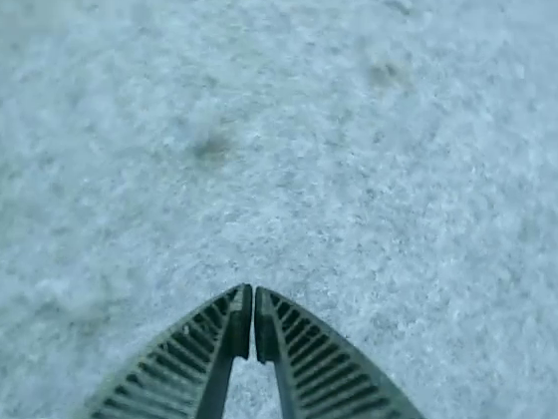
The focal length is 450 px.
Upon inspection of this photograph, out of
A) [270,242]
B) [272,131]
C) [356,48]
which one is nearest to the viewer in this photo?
[270,242]

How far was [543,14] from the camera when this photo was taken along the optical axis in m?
0.26

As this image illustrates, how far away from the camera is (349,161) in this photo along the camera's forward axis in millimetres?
203

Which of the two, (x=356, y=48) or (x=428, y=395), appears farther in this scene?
(x=356, y=48)

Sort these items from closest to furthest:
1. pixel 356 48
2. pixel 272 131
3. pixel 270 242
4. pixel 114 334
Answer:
pixel 114 334 → pixel 270 242 → pixel 272 131 → pixel 356 48

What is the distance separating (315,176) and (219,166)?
0.138 ft

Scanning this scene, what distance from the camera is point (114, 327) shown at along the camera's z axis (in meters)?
0.16

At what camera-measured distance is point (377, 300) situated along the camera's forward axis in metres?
0.18

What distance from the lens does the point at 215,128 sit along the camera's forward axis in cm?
20.2

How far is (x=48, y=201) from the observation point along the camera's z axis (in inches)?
7.00

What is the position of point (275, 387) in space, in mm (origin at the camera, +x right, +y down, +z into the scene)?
(-1, 63, 159)

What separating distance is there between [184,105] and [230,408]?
0.422 feet

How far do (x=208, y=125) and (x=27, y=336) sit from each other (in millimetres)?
108

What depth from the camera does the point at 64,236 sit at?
0.17m

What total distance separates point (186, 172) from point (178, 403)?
121mm

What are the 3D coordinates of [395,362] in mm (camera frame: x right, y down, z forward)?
(44, 57, 168)

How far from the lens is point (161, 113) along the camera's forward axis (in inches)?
7.95

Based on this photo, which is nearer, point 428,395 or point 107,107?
point 428,395

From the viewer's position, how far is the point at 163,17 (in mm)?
226

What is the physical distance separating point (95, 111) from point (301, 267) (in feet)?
0.37

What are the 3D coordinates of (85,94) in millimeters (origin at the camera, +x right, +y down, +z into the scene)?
(-86, -51, 201)

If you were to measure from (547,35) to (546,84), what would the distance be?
0.04m

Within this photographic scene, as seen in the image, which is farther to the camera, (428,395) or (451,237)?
(451,237)
